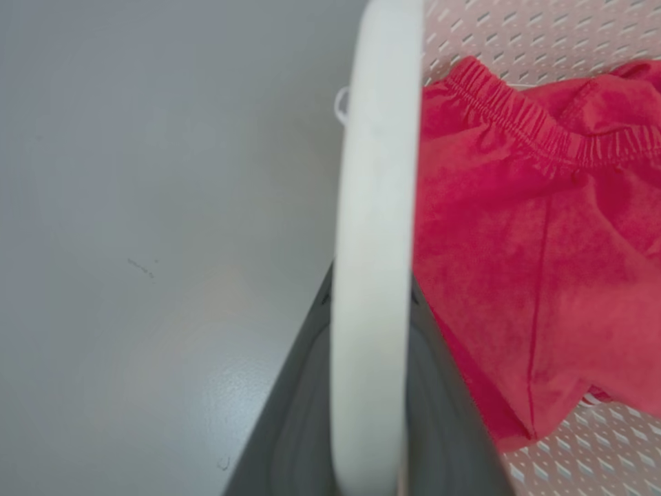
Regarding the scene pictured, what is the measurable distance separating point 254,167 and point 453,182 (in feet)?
0.37

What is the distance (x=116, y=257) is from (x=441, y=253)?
18.0cm

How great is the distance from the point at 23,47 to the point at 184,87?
3.40 inches

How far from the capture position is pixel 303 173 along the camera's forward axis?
19.9cm

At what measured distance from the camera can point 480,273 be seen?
0.444 ft

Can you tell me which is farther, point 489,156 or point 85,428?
point 85,428

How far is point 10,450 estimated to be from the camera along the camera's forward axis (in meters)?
0.21

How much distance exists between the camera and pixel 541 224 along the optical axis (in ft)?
0.44

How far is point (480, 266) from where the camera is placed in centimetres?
13.6

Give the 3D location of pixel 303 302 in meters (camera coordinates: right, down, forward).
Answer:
(-0.016, 0.033, 0.211)

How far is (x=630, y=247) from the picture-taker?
0.12 m

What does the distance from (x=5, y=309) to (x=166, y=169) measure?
0.408ft

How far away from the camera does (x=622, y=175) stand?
13.4 cm

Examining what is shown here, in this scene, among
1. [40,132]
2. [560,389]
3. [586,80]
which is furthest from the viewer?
[40,132]

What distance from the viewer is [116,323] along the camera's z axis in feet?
0.68

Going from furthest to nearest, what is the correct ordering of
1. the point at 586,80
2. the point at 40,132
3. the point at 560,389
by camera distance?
1. the point at 40,132
2. the point at 586,80
3. the point at 560,389

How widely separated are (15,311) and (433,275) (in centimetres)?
23.5

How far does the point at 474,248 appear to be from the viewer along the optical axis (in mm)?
139

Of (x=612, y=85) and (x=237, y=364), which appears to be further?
(x=237, y=364)

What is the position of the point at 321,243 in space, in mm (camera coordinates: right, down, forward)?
(-5, -3, 205)

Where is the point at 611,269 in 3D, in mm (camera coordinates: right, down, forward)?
(110, 9, 122)

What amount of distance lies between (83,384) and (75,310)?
0.155ft

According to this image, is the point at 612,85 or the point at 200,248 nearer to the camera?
the point at 612,85
